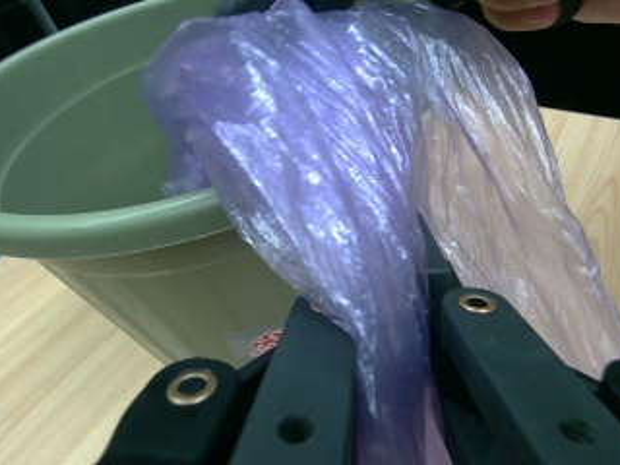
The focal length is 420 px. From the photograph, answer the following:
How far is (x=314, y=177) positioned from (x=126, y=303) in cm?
10.6

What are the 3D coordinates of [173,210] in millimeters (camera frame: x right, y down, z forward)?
(-35, -6, 111)

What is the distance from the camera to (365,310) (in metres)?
0.074

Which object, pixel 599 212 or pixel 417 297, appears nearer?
pixel 417 297

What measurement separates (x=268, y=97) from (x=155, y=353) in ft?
0.511

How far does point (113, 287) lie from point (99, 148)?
0.144 meters

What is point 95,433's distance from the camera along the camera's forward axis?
0.285 metres

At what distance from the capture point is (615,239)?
308mm

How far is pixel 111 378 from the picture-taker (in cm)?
31.2

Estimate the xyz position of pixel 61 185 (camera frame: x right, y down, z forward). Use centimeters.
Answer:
(-13.4, -2.6, 23.6)

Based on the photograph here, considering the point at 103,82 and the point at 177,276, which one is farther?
the point at 103,82

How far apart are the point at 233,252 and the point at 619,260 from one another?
30.2 centimetres

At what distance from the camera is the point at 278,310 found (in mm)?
167

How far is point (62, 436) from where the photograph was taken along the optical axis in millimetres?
287

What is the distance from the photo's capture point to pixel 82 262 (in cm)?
13.8

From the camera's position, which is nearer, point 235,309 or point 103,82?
point 235,309

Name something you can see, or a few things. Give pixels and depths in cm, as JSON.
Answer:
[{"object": "bag", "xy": [349, 183], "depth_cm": 8.4}]

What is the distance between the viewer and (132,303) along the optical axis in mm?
156
